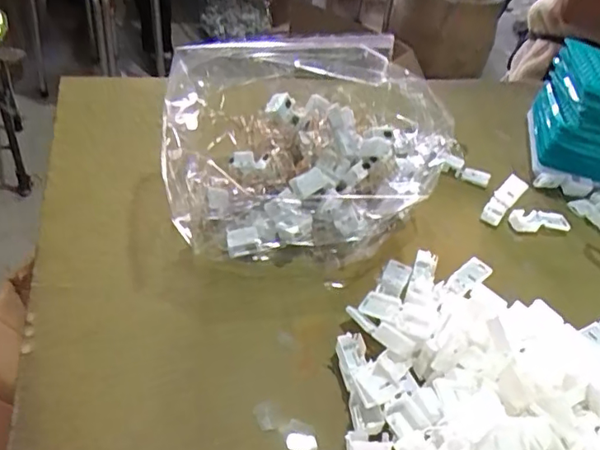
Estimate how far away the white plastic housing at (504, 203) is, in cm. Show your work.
Endpoints: (520, 178), (484, 222)
Actual span ~ 5.4 cm
Span in the image = sqrt((520 - 484)**2 + (222 - 178)**2) = 57 px
Focal length ~ 560 px
Depth = focal length * actual span / span in the image = 560 * 5.4 / 57 = 53.1 cm
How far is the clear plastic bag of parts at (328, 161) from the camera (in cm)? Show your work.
Endpoints: (161, 146), (458, 148)
Actual span ~ 25.4 cm
Span in the image = sqrt((458 - 161)**2 + (148 - 146)**2) = 297 px
Depth = focal length * actual span / span in the image = 560 * 25.4 / 297 = 47.9 cm
